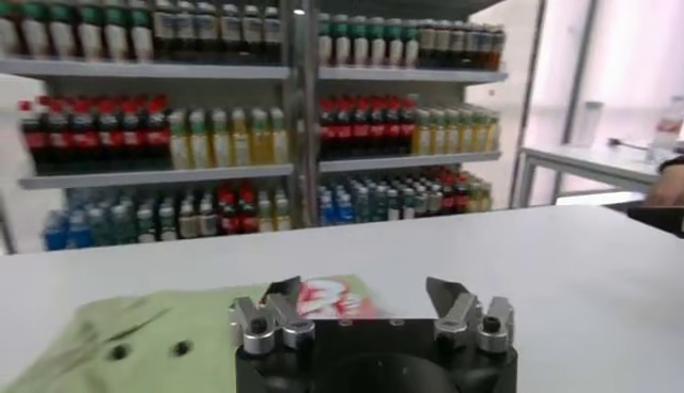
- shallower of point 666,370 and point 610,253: point 666,370
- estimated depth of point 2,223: 108.9 cm
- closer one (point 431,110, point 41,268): point 41,268
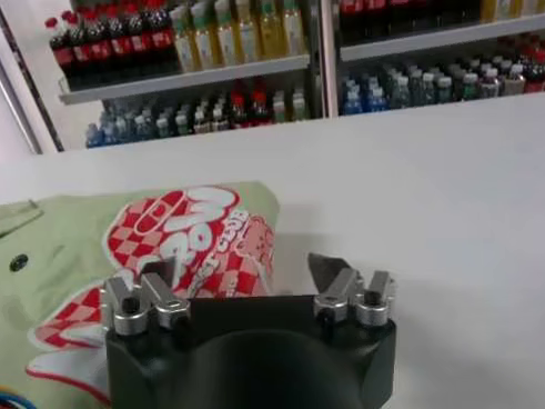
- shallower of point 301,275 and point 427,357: point 427,357
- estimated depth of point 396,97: 126.2 cm
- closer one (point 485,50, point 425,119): point 425,119
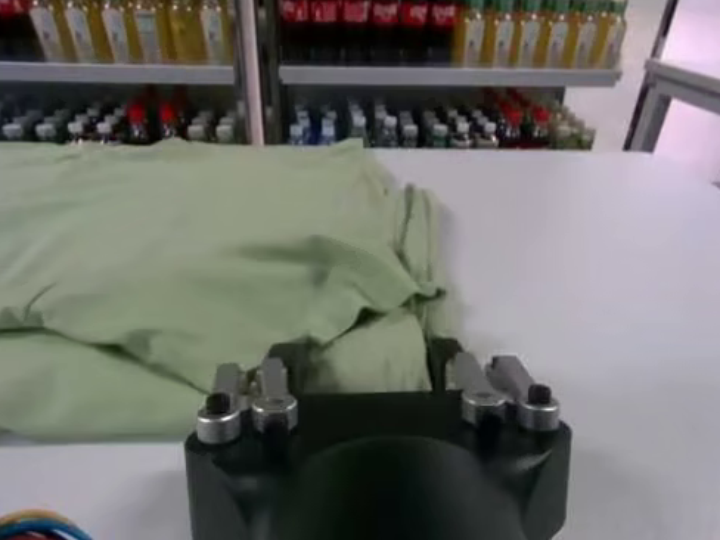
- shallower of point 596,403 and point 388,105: point 596,403
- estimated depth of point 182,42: 116.5 cm
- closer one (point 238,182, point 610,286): point 610,286
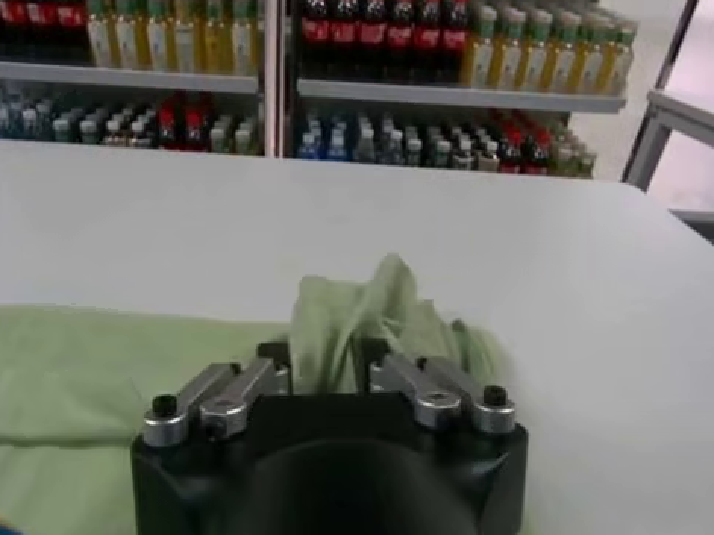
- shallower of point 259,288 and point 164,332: point 164,332
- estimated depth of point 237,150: 139.2 cm
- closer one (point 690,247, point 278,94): point 690,247
